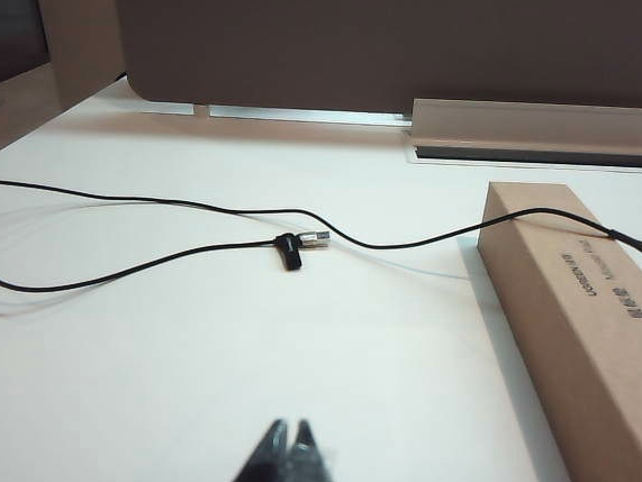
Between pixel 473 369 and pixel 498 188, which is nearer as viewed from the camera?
pixel 473 369

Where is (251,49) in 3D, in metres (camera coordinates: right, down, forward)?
(-0.098, -0.269, 0.721)

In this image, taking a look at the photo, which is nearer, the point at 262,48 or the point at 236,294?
the point at 236,294

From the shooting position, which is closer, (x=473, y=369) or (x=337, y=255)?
(x=473, y=369)

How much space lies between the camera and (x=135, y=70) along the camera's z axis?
29.53 inches

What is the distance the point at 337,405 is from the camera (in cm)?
30.3

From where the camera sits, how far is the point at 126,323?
1.196 ft

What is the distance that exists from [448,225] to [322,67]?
0.35 m

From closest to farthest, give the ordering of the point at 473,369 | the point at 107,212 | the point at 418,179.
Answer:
the point at 473,369 → the point at 107,212 → the point at 418,179

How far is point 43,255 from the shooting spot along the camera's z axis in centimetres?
43.8

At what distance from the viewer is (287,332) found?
0.36 metres

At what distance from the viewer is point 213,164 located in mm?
622

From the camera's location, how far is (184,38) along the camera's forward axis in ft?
2.36

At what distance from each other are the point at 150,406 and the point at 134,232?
216 mm

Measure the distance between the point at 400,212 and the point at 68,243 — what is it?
1.024ft

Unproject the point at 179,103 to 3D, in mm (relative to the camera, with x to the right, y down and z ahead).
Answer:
(-219, -212, 798)

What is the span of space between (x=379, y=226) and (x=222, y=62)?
0.39 m

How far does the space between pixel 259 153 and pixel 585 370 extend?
0.49 metres

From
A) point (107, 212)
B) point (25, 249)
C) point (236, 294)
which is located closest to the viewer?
point (236, 294)

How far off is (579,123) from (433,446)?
1.973 ft

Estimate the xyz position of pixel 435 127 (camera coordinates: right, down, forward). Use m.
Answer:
(0.165, -0.164, 0.728)

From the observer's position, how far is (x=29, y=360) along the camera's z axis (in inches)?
13.08

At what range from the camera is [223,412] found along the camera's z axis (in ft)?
0.98
